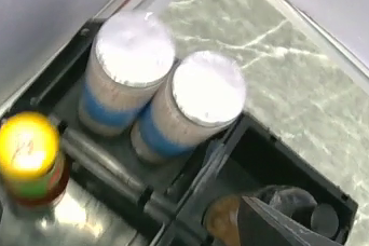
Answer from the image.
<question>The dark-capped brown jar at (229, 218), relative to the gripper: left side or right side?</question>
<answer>right</answer>
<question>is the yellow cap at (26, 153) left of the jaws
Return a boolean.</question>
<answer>true</answer>
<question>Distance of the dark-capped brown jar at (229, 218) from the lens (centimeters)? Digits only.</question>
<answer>38.4</answer>
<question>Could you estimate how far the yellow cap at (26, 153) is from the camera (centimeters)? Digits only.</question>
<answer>22.3</answer>
